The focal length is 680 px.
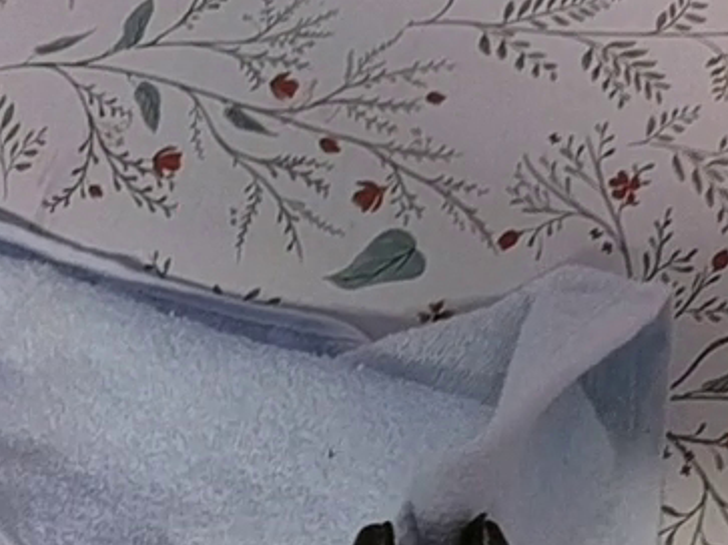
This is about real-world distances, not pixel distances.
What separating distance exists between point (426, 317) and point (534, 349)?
0.04m

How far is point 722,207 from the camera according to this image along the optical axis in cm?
24.0

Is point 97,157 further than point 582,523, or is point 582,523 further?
point 97,157

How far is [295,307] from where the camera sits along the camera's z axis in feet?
0.77

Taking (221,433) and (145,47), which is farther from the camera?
(145,47)

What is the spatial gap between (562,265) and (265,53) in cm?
14.0

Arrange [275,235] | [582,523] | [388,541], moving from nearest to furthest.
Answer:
[388,541] → [582,523] → [275,235]

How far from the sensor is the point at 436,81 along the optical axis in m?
0.25

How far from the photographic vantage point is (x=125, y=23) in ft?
0.86

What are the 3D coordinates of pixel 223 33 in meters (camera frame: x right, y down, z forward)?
(-0.058, -0.096, 0.261)

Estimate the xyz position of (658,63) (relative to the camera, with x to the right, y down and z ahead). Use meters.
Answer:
(0.122, -0.086, 0.255)

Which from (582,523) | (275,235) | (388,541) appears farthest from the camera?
(275,235)

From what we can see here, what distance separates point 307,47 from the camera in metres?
0.26

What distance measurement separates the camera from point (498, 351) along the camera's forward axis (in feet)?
0.73

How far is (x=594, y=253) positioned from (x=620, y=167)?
0.120 ft

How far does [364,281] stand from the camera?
237 millimetres

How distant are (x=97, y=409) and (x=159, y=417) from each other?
0.076 feet

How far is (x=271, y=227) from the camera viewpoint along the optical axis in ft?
0.79

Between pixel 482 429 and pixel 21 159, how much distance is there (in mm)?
203

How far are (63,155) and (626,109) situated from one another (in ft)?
0.73

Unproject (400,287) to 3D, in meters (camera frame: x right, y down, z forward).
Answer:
(0.012, 0.005, 0.236)

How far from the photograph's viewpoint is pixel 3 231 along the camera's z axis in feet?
0.80
